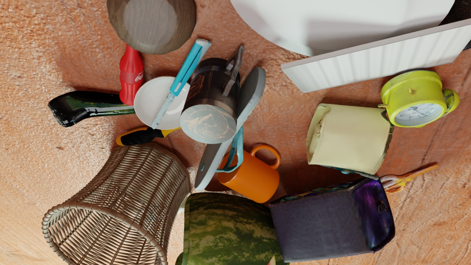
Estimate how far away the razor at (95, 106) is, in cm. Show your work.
Opposite edges: (57, 121), (133, 106)
Actual span across the view ~ 13.3 cm
Span in pixels = sqrt((133 - 57)**2 + (121 - 106)**2) = 77 px
Focal length ~ 340 px
Depth = focal length * actual span / span in pixels = 340 * 13.3 / 77 = 58.7 cm
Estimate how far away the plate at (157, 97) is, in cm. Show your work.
Opposite edges: (133, 102), (185, 102)
Actual span across the view ~ 8.5 cm
Span in pixels = 185 - 133 = 52 px
Depth = focal length * actual span / span in pixels = 340 * 8.5 / 52 = 55.6 cm
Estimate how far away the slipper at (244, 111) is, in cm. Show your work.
Opposite edges: (264, 69), (195, 188)
Actual span across the view ~ 23.5 cm
Span in pixels = sqrt((264 - 195)**2 + (188 - 69)**2) = 138 px
Depth = focal length * actual span / span in pixels = 340 * 23.5 / 138 = 57.9 cm
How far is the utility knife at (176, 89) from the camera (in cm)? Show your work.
Opposite edges: (205, 39), (150, 126)
Actual span across the view ~ 16.0 cm
Span in pixels = sqrt((205 - 150)**2 + (126 - 39)**2) = 103 px
Depth = focal length * actual span / span in pixels = 340 * 16.0 / 103 = 52.8 cm
